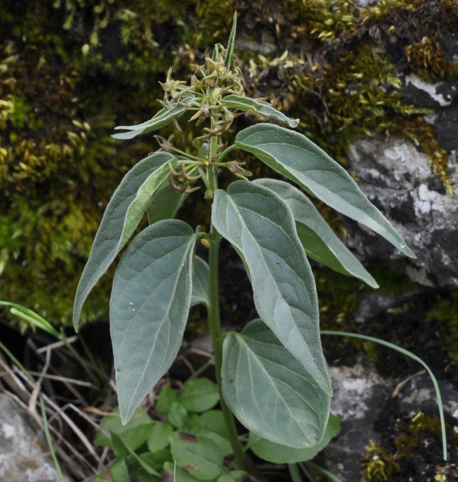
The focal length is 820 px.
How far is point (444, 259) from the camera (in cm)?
35.4
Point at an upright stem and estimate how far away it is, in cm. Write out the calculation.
Pixel: (218, 345)
Edges: (212, 226), (240, 468)
Size in the image = √((240 - 212)² + (468 - 226)²) = 244 px
Actual size ≈ 10.0 cm
Depth = focal length × actual size / size in the image = 820 × 10.0 / 244 = 33.6 cm
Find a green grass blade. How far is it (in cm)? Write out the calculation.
Pixel: (416, 360)
Edges: (322, 331), (446, 438)
Size in the image = √((446 - 322)² + (438 - 331)²) = 164 px
Actual size ≈ 6.9 cm
Depth = focal length × actual size / size in the image = 820 × 6.9 / 164 = 34.5 cm
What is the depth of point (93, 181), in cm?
41.1
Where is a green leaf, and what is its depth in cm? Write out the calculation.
Pixel: (274, 268)
Edges: (235, 182), (329, 393)
Size in the image = √((329 - 235)² + (393 - 182)²) = 231 px
Actual size ≈ 8.0 cm
Depth = focal length × actual size / size in the image = 820 × 8.0 / 231 = 28.4 cm
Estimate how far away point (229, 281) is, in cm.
42.3
